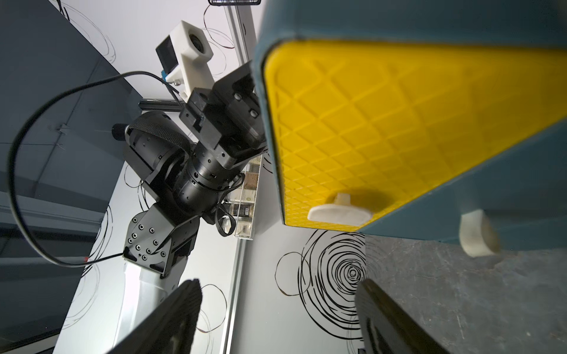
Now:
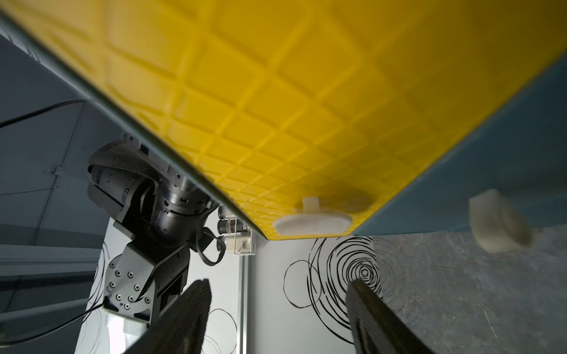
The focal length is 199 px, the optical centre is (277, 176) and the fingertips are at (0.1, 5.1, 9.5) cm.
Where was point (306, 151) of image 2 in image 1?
[362, 163]
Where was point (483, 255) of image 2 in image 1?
[464, 268]
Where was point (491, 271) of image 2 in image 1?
[469, 283]
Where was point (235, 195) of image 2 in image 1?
[288, 183]
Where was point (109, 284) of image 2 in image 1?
[131, 236]
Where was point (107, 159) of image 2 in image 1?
[149, 126]
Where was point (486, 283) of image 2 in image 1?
[463, 292]
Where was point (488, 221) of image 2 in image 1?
[472, 232]
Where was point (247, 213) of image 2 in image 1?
[286, 198]
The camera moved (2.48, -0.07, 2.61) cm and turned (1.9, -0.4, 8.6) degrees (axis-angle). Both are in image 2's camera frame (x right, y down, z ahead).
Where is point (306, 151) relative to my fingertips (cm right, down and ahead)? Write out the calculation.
Match in image 1: (362, 163)
Lens distortion: small
Corrected for the turn = (362, 163) rotated by (-1.9, 0.4, -8.6) degrees = (361, 157)
Parallax in x = 361 - 306 = 55 px
Pixels from centre = 361 - 277 = 84 px
Depth = (focal length · move right - pixels from centre · move ahead) / parallax = (199 · 2.48 - 84 · 2.61) / 55 = (493.52 - 219.24) / 55 = 274.28 / 55 = 5.0 cm
Right of the camera = (x - centre x) · depth / focal length = (306 - 277) · 5.0 / 199 = 0.7 cm
Down from the camera = (y - centre y) · depth / focal length = (151 - 176) · 5.0 / 199 = -0.6 cm
Offset = (right, down, depth) - fingertips = (0.7, -0.6, 5.0) - (0.1, 5.1, 9.5) = (0.6, -5.7, -4.5) cm
Is that point where the fingertips would close? no
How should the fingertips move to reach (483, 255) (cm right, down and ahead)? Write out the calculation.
Match in image 1: (464, 268)
Lens distortion: small
Corrected for the turn = (464, 268) rotated by (-1.9, 0.4, -8.6) degrees = (482, 247)
Parallax in y = 247 - 255 = -8 px, too small to triangulate
Depth ≈ 21.4 cm
Right of the camera ≈ 22.2 cm
Down from the camera ≈ 8.0 cm
Offset = (right, down, depth) - fingertips = (22.2, 8.0, 21.4) - (0.1, 5.1, 9.5) = (22.1, 2.9, 11.9) cm
Is that point where the fingertips would close? no
